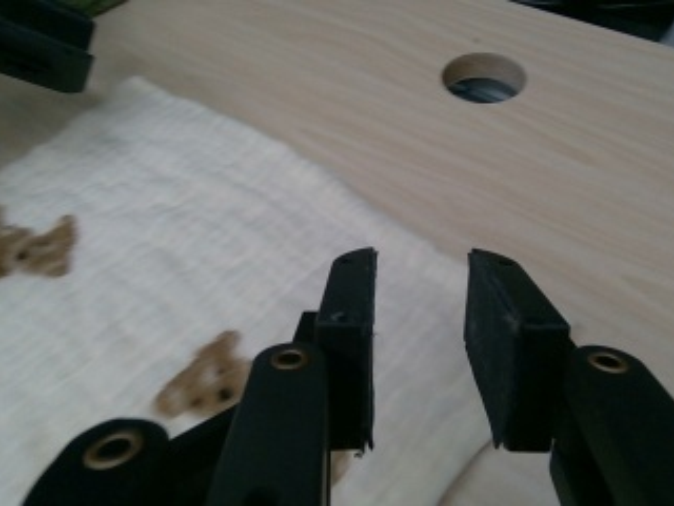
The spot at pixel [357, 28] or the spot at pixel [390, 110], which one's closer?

the spot at pixel [390, 110]

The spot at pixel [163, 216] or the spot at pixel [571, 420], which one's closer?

the spot at pixel [571, 420]

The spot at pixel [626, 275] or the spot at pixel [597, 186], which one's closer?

the spot at pixel [626, 275]

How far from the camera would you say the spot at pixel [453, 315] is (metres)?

approx. 0.180 metres

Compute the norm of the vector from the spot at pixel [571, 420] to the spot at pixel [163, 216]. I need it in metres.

approx. 0.213 metres

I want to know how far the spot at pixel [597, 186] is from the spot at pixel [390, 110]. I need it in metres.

approx. 0.116 metres

